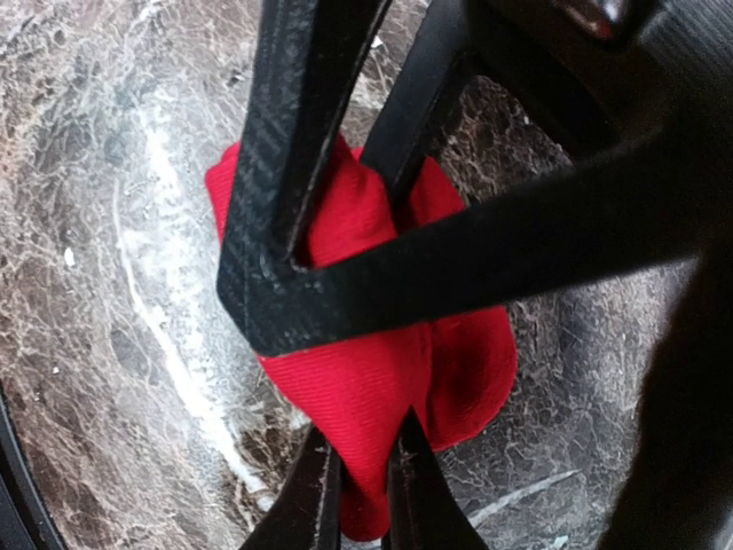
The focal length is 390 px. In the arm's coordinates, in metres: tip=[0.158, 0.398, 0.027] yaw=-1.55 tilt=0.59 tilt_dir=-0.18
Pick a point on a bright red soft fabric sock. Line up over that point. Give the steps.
Bright red soft fabric sock: at (449, 367)
Going straight down, the gripper lands at: (360, 415)
Gap right in the picture ≈ 0.022 m
Gap up in the picture ≈ 0.008 m
Picture right, in the arm's axes = (cos(yaw), sin(yaw)) = (cos(-1.55), sin(-1.55)) = (0.021, -1.000)
Picture up, in the arm's axes = (-sin(yaw), cos(yaw)) = (1.000, 0.021)
Move = gap right * picture right + gap up * picture up = 0.022 * (0.021, -1.000) + 0.008 * (1.000, 0.021) = (0.008, -0.022) m
Target = tip + move = (0.158, 0.398) + (0.008, -0.022) = (0.166, 0.376) m
Length of the move = sqrt(0.008^2 + (-0.022)^2) = 0.023 m
Lined up before the move (within 0.02 m)? 0.023 >= 0.02, so no
